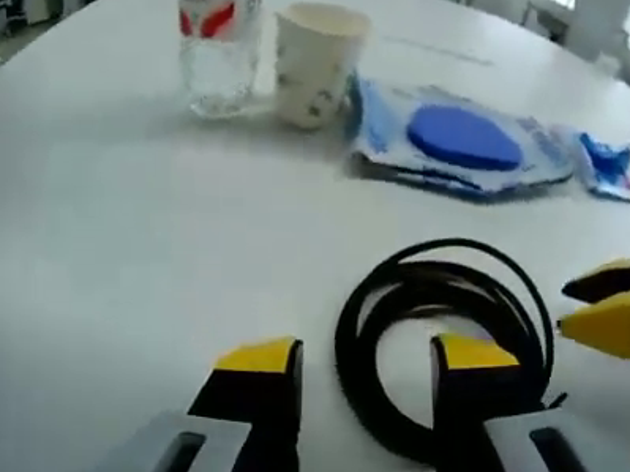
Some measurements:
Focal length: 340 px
Find the depth of pixel (x=517, y=198). Reply in plain English.
Answer: I'd estimate 22.9 centimeters.
Find the depth of pixel (x=161, y=223). Reply in plain English.
Answer: I'd estimate 17.0 centimeters.
Find the depth of pixel (x=202, y=330). Reply in plain English.
Answer: I'd estimate 14.0 centimeters.
